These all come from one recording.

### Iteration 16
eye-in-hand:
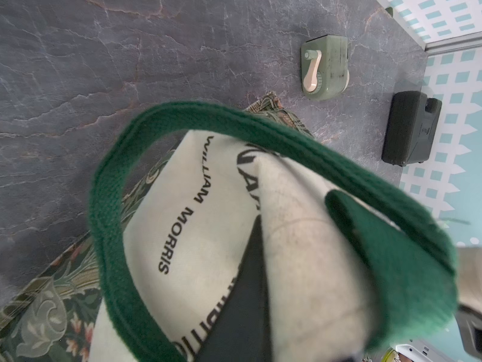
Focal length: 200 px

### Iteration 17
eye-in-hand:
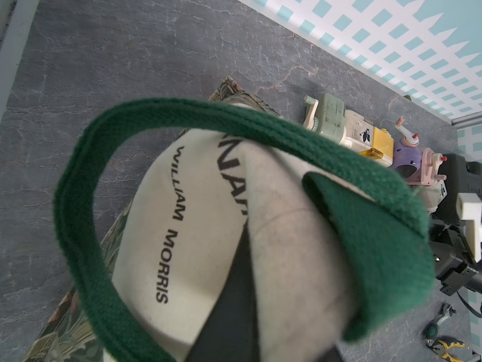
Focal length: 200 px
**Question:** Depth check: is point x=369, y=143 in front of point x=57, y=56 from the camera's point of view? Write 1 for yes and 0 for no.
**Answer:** 0

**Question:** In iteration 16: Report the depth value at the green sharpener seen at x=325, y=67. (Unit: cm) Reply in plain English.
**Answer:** Maybe 36.4 cm.

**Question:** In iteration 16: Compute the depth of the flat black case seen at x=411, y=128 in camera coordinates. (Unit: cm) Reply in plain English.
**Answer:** 54.5 cm, roughly.

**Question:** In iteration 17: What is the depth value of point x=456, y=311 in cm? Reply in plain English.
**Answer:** Looks like 55.6 cm.

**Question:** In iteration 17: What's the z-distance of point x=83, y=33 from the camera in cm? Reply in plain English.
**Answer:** Maybe 28.1 cm.

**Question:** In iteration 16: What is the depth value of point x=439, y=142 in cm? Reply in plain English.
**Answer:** The depth is 68.5 cm.

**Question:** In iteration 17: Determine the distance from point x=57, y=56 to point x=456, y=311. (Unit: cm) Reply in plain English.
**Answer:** Close to 105.7 cm.

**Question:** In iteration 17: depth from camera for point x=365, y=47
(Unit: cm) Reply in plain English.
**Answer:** Depth: 44.3 cm.

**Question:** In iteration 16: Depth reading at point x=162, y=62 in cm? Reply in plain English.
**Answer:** The depth is 26.0 cm.

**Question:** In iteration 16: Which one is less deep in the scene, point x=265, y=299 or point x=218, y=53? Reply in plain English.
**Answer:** That would be point x=265, y=299.

